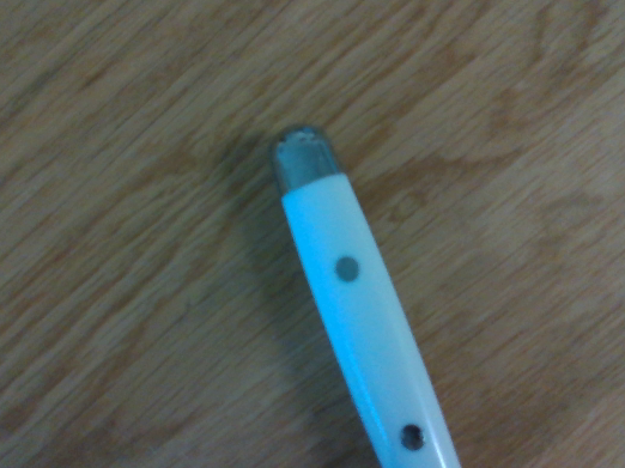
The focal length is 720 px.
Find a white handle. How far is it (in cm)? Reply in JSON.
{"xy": [360, 310], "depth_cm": 14.5}
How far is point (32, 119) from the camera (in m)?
0.166
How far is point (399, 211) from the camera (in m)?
0.163
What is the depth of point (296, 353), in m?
0.160
